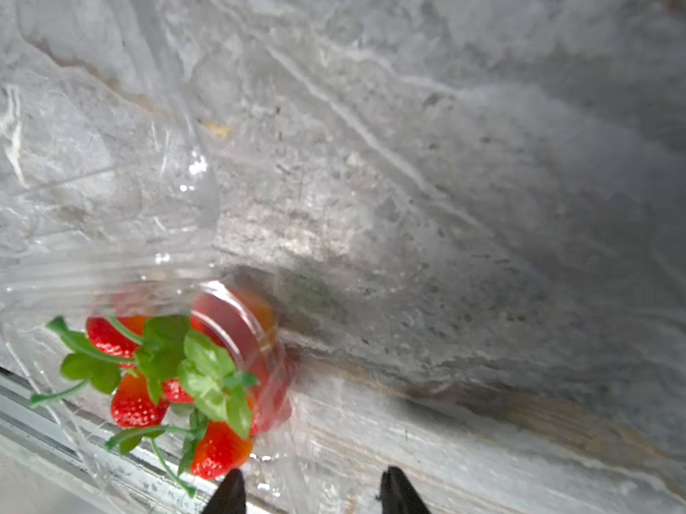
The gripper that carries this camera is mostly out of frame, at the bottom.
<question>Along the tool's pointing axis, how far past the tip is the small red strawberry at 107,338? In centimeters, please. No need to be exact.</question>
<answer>approximately 3 centimeters</answer>
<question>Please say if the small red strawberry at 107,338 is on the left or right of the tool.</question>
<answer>left</answer>
